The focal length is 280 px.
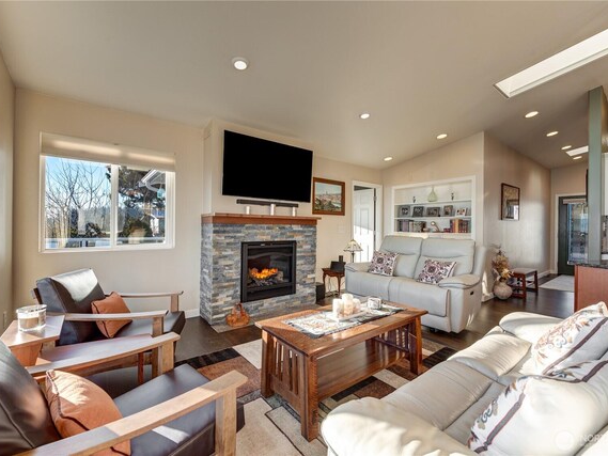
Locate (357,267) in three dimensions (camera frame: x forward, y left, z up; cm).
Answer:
(432, -83, -61)

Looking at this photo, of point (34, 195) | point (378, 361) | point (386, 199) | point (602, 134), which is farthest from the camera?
point (386, 199)

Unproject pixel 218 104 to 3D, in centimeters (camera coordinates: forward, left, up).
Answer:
(327, 98, 143)

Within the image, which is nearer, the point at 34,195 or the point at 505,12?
the point at 505,12

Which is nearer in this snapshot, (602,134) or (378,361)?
(378,361)

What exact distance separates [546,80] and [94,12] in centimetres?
466

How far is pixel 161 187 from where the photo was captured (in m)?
3.67

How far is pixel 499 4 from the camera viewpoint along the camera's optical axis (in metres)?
2.21

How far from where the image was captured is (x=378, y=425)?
0.90 metres

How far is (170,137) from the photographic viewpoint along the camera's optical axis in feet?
11.9

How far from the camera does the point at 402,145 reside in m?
4.90

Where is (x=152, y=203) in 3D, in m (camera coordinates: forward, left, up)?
(3.61, 1.92, 0.31)

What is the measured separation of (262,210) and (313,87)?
1817mm

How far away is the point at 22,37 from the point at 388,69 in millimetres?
3096

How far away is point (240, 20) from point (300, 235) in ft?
9.49

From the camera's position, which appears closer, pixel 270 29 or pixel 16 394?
pixel 16 394

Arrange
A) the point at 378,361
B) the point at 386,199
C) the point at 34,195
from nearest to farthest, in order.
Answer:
the point at 378,361
the point at 34,195
the point at 386,199

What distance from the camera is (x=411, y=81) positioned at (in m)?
3.09

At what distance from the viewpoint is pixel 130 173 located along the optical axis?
11.3ft

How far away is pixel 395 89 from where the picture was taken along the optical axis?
320cm

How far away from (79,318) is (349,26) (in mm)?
2985

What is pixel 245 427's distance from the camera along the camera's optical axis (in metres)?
1.75

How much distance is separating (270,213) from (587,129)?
5759 mm
